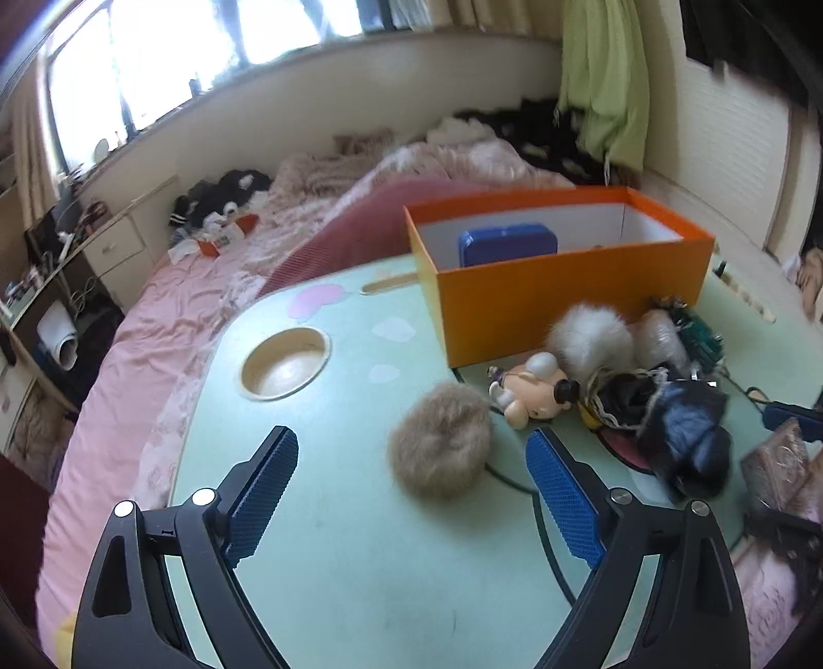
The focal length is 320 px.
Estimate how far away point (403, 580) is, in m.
0.111
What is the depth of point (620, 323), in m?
0.143
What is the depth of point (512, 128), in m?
1.031
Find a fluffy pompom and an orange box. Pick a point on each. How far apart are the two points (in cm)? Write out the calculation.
Fluffy pompom: at (441, 444), depth ≈ 12.9 cm
Orange box: at (624, 249), depth ≈ 15.0 cm
Gap in the image plane ≈ 15.0 cm
Depth gap = 15.0 − 12.9 = 2.1 cm
Straight-line distance = √(gap in the image plane² + depth gap²) = √(15.0² + 2.1²) = 15.1 cm
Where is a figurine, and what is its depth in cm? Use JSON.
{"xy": [535, 389], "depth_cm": 14.1}
